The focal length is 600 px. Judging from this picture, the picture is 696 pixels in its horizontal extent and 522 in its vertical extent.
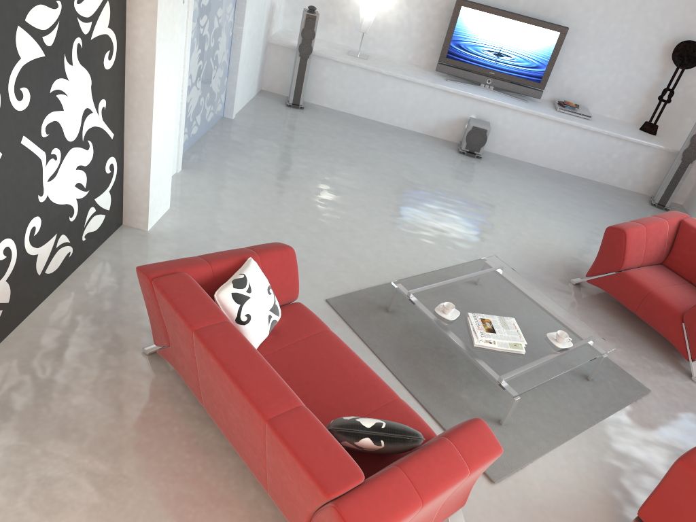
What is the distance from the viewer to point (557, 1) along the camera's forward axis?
7.15m

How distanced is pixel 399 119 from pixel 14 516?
6127mm

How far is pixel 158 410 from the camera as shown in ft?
10.6

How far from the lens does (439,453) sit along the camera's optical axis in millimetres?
2488

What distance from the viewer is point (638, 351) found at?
15.3 feet

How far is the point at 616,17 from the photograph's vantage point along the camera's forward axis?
23.4 ft

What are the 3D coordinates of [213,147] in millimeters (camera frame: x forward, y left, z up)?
(5999, 1336, 1133)

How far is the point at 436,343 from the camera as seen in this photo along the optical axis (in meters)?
4.19

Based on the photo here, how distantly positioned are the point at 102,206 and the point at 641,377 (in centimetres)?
403

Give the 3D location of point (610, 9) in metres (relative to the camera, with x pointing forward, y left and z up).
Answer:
(7.10, -3.09, 2.96)

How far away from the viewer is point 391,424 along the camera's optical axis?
254cm

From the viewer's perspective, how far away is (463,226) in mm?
5758

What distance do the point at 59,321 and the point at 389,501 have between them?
2378 millimetres

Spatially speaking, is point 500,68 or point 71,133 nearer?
point 71,133

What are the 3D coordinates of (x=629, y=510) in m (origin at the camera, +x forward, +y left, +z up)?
(3.36, -1.57, -1.39)

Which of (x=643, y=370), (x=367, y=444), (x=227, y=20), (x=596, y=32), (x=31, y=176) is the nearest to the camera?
(x=367, y=444)

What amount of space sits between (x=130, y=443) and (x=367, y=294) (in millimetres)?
2022

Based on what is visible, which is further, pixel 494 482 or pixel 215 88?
pixel 215 88

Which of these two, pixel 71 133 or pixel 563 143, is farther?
pixel 563 143

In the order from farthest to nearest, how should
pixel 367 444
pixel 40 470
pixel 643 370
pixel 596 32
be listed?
pixel 596 32 → pixel 643 370 → pixel 40 470 → pixel 367 444

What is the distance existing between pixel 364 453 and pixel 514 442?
47.7 inches

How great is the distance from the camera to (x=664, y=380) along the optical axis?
443 cm

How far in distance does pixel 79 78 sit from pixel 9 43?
664mm
